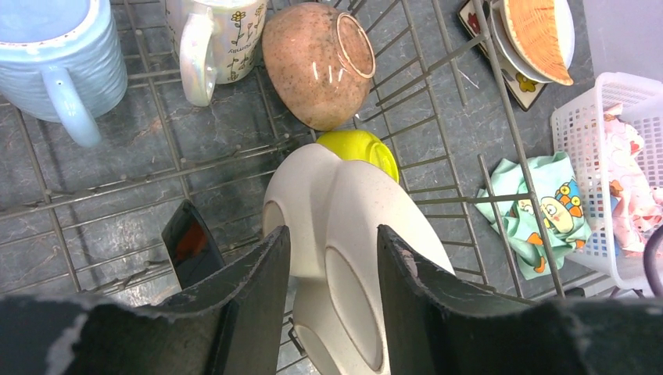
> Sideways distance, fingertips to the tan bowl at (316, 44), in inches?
0.6 in to the left
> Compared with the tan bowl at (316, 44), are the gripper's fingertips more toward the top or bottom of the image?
bottom
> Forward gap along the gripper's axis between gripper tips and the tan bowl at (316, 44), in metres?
0.204 m
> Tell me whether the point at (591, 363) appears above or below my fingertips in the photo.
below
